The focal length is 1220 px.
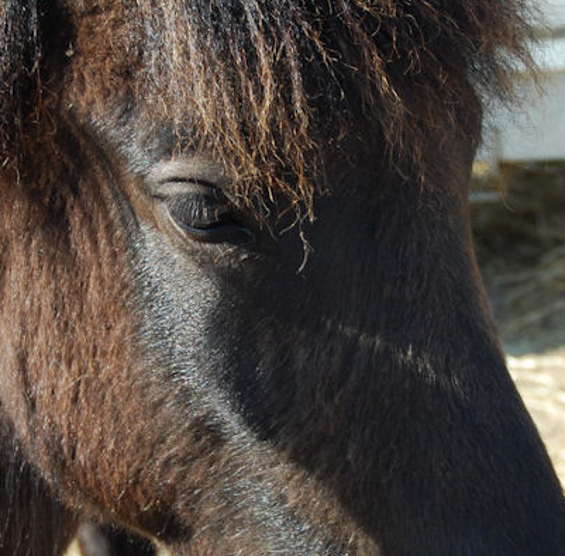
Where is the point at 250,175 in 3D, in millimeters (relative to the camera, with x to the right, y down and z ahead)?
(-40, -127, 1492)

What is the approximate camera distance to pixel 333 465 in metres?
1.58

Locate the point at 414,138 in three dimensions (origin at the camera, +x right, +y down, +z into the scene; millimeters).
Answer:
(171, -180, 1573)

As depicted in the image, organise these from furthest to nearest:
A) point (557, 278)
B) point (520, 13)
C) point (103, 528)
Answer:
1. point (557, 278)
2. point (103, 528)
3. point (520, 13)

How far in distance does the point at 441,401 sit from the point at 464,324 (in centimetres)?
11

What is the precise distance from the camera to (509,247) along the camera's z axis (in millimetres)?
5637

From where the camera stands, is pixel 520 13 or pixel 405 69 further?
pixel 520 13

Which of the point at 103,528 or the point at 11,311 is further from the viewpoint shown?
the point at 103,528

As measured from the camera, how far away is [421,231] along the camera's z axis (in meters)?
1.59

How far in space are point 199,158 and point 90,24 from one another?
0.24m

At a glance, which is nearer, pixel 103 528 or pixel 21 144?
pixel 21 144

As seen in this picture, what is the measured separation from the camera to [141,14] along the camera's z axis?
5.07 ft

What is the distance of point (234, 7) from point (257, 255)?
12.4 inches

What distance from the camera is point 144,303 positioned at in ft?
5.26

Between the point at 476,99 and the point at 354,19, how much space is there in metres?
0.29

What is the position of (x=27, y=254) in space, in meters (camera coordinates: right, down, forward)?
(-0.35, -0.03, 1.64)

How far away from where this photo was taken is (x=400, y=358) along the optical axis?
1552mm

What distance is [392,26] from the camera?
5.14 feet

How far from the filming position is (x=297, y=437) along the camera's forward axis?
1582 mm

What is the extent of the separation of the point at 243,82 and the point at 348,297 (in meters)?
0.30

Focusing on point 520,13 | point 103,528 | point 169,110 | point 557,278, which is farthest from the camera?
point 557,278

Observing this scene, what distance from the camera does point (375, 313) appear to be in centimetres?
155

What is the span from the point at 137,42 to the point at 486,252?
4220 millimetres
